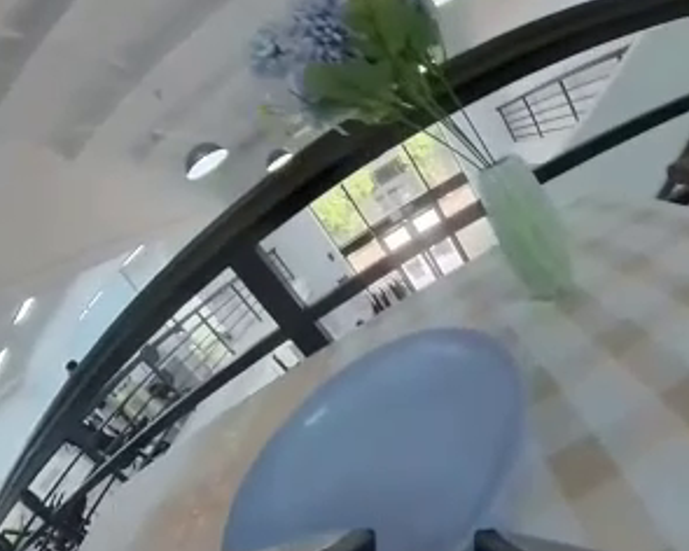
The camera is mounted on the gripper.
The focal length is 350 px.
**Question:** How much distance separates the camera from the spot at column 300, row 113?
**Answer:** It's 10 inches away.

**Question:** Distance from camera: which is greater, the spot at column 388, row 145 or the spot at column 505, row 194?
**Answer:** The spot at column 388, row 145 is the more distant one.

**Question:** I want to know how far the spot at column 650, row 316 is from the camera.
**Answer:** The depth is 7 inches.

